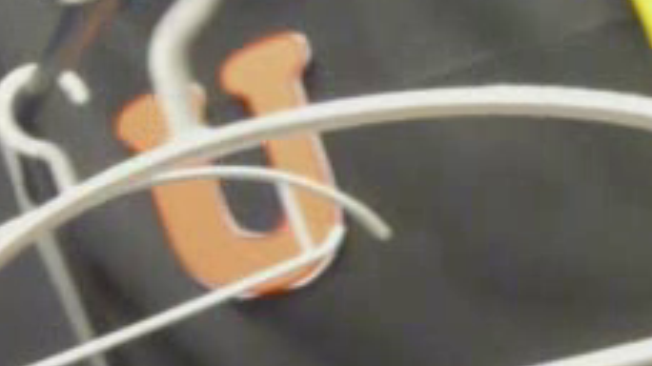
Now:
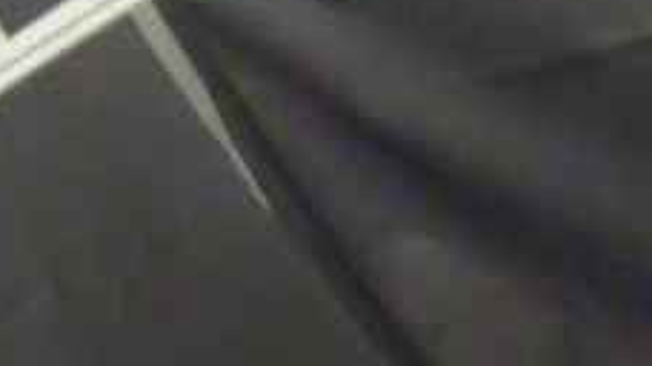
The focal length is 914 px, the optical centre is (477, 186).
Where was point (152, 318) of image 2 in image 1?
out of view
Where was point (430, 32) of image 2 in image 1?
[336, 357]
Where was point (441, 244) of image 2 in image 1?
out of view
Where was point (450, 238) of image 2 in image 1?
out of view
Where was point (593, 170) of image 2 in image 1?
out of view
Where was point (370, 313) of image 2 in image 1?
out of view
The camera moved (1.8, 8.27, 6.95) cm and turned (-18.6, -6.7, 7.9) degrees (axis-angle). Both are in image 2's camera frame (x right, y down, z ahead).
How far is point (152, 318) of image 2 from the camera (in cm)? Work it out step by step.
In image 1: out of view, so can't triangulate
Depth ~ 105.3 cm
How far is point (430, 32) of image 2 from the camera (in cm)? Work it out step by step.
In image 1: (336, 357)
Lens distortion: too large to triangulate
Depth ~ 95.1 cm
